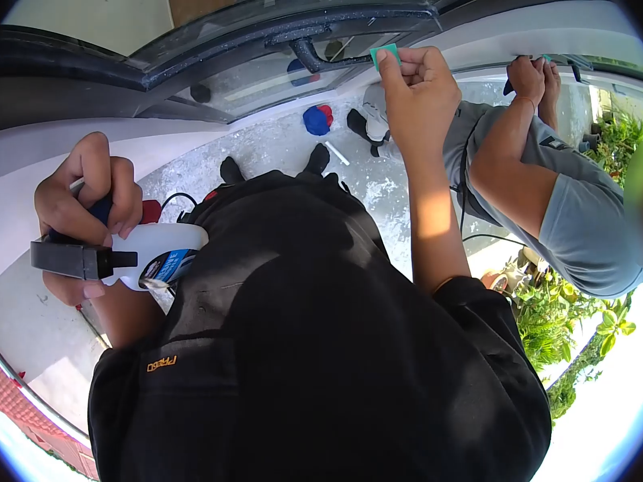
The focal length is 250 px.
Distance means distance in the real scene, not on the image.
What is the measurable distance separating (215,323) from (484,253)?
2148 mm

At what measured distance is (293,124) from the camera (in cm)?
112.1

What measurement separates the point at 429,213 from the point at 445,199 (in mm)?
24

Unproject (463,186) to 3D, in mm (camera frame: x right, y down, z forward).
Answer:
(321, -120, 481)

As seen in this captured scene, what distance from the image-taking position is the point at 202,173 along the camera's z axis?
1.121 m

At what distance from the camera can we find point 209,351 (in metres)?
0.163

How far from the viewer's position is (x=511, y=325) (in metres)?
0.218

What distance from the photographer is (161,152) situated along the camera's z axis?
1.002m

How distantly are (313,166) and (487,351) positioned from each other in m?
1.134

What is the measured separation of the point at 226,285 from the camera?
24.0 cm

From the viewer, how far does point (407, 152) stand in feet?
0.764

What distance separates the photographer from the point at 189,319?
200 millimetres

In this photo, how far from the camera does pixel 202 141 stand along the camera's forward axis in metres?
1.037

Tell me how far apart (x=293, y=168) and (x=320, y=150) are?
16.3cm

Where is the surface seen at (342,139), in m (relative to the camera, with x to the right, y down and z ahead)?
(0.109, -0.521, 1.194)

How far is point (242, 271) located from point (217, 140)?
105.2 cm

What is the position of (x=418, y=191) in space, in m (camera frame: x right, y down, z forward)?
(0.108, -0.055, 0.258)

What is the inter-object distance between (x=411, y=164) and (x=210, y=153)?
1123 millimetres
